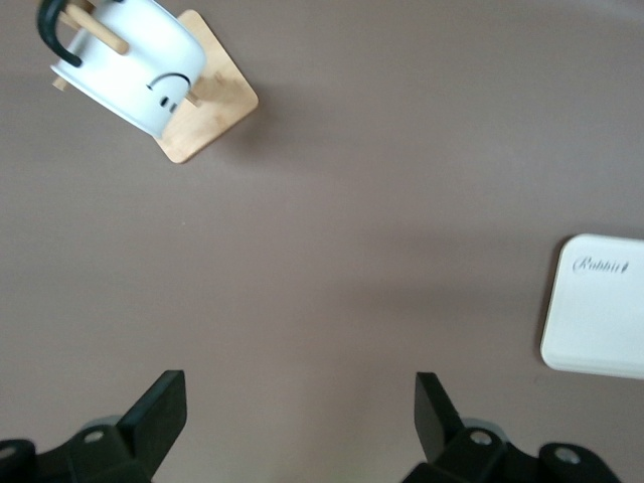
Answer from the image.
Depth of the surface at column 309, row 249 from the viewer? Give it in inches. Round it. Close to 24 inches.
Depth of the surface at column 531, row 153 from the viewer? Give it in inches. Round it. Close to 23 inches.
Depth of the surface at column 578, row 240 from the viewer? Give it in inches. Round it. Close to 24 inches.
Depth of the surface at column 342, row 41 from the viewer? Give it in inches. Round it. Close to 22 inches.
